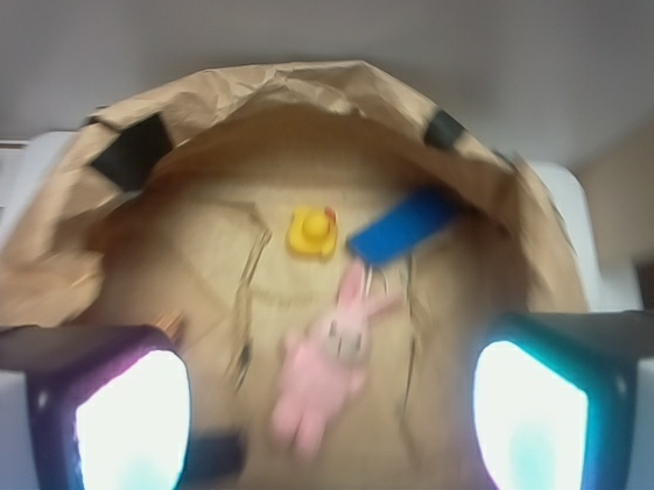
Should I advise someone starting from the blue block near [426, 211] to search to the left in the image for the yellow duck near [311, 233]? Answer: yes
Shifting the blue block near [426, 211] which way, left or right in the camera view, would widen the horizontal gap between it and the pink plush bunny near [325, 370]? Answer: right
